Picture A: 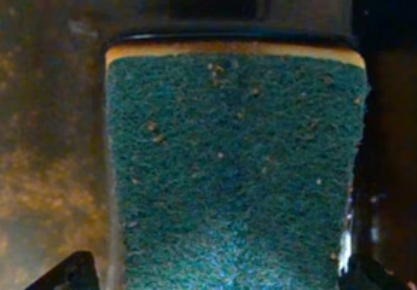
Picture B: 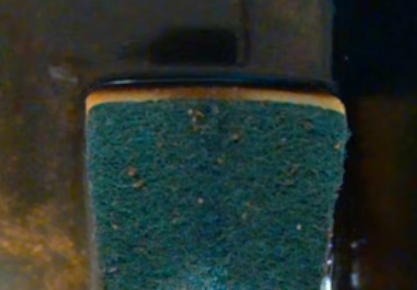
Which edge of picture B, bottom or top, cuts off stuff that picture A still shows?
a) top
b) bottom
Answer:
b
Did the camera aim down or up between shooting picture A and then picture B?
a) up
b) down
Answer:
a
